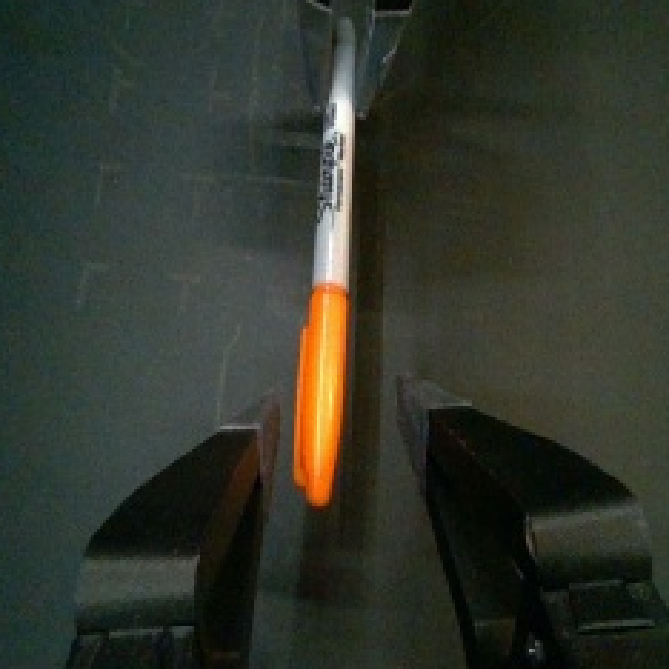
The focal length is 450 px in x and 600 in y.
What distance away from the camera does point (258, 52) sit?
19.2 centimetres

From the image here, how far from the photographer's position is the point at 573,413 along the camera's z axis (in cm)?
16.5

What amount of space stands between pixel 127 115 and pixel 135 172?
0.021 metres

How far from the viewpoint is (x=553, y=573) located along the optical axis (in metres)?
0.062

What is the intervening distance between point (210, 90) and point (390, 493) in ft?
0.472

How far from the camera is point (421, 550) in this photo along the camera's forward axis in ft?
0.515

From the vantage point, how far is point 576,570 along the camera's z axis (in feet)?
0.203

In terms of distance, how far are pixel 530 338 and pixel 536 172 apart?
0.172 feet

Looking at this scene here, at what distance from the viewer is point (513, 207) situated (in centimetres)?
17.9

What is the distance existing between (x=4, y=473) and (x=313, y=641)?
121 mm

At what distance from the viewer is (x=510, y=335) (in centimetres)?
17.0

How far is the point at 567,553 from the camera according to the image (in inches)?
2.45

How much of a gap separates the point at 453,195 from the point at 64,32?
0.580ft

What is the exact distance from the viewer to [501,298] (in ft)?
0.565

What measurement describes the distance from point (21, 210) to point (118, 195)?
0.040 meters

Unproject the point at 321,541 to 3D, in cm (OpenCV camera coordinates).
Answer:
(-0.5, 5.5, 15.8)

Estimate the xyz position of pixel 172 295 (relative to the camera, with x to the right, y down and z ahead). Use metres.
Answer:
(-0.063, -0.011, 0.174)

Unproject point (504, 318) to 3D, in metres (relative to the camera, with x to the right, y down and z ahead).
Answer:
(0.065, -0.004, 0.171)
